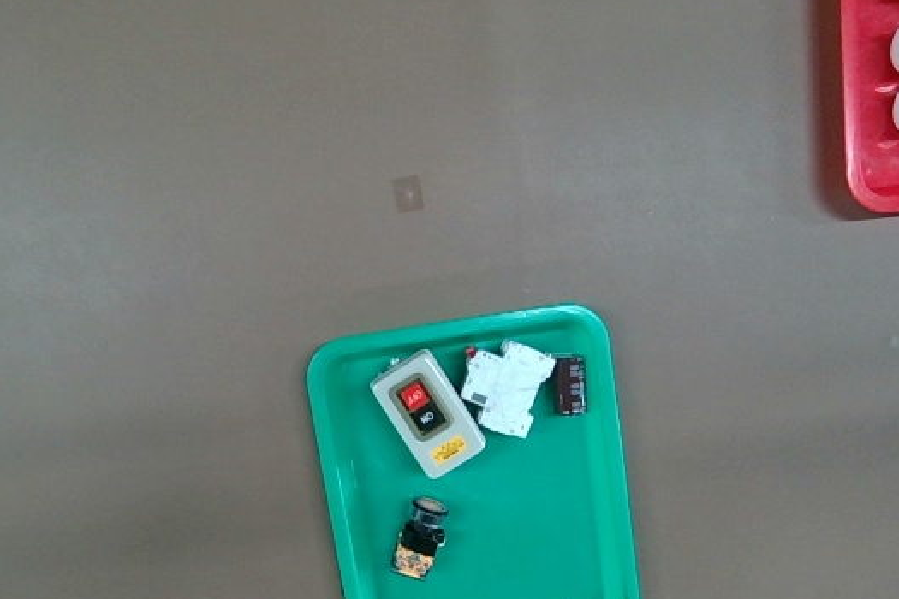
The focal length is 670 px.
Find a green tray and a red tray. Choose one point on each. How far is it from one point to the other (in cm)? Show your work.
Green tray: pixel (540, 534), depth ≈ 61.1 cm
Red tray: pixel (898, 171), depth ≈ 58.2 cm
Difference across the image ≈ 45.2 cm
Depth difference = 61.1 − 58.2 = 2.9 cm
Total distance = √(difference across the image² + depth difference²) = √(45.2² + 2.9²) = 45.3 cm
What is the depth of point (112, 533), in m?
0.606
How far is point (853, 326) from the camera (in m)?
0.599
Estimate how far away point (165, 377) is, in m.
0.590
